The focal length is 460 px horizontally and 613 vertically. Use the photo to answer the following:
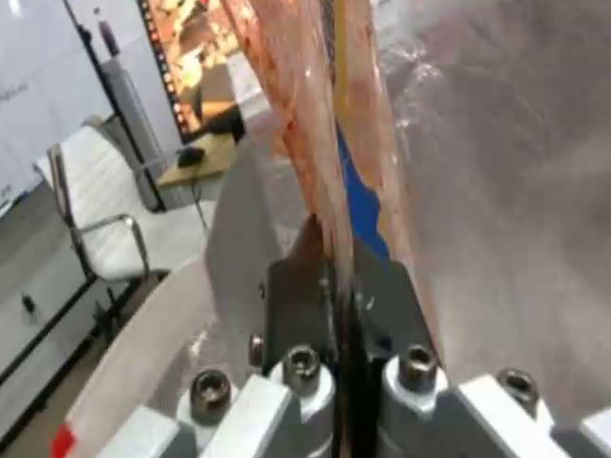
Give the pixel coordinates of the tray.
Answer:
[298,72]

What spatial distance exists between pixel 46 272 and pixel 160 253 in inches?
42.95

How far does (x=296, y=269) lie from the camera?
0.121 m

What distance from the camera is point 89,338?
278.8 cm

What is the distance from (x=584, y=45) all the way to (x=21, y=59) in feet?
9.676

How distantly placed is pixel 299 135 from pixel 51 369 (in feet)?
9.633

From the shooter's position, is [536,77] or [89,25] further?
[89,25]

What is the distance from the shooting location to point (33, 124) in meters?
2.545

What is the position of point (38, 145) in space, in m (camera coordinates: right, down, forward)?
(-1.526, -0.361, 2.552)

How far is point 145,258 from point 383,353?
1961 mm

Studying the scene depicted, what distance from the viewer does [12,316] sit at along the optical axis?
250.7cm

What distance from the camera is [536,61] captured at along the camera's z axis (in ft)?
0.818

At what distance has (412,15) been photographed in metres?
0.290

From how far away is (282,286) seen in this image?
0.384ft

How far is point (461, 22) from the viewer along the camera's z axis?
27.5 centimetres

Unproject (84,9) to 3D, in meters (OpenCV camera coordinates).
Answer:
(-1.417, -1.050, 2.887)

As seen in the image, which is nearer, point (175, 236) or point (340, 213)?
point (340, 213)

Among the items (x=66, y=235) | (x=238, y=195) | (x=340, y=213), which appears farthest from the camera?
(x=66, y=235)
